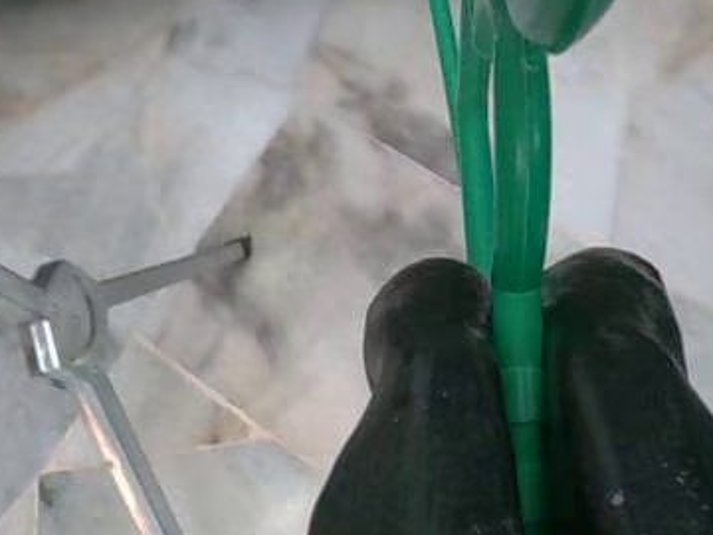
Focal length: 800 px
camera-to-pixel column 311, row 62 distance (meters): 1.048
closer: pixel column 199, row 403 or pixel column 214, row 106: pixel column 199, row 403
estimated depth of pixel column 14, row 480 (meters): 0.908
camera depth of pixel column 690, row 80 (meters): 0.884
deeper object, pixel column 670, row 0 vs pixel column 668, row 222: pixel column 670, row 0
